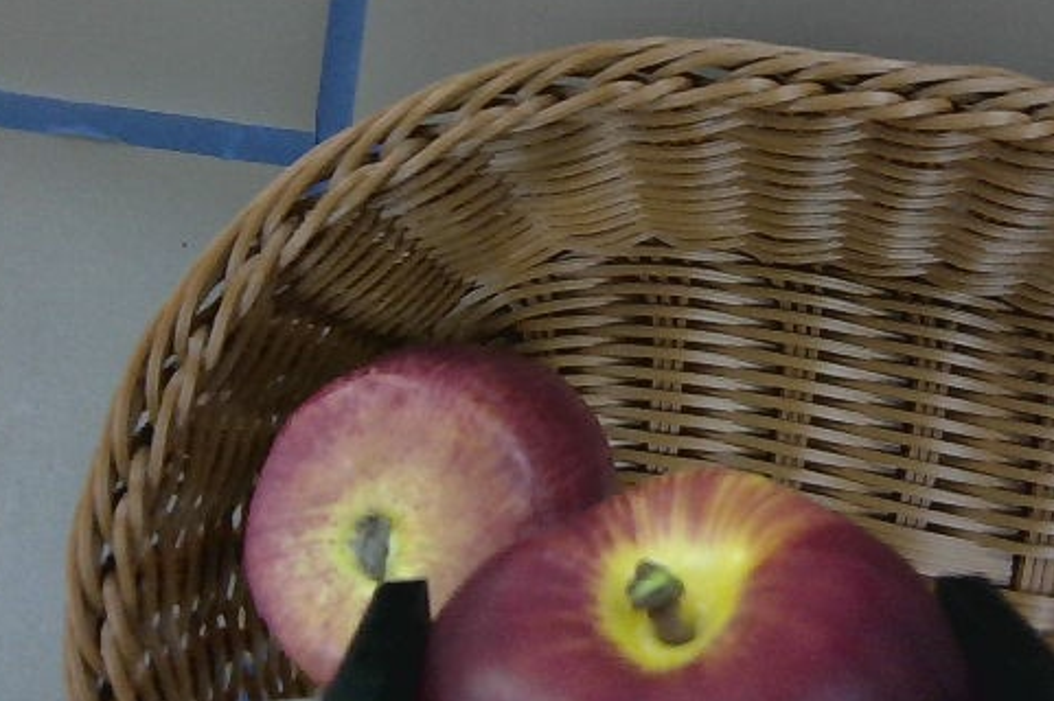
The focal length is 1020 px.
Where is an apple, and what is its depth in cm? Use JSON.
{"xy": [441, 452], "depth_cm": 19.4}
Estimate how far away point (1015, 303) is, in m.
0.252
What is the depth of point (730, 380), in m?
0.252
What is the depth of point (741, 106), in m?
0.200
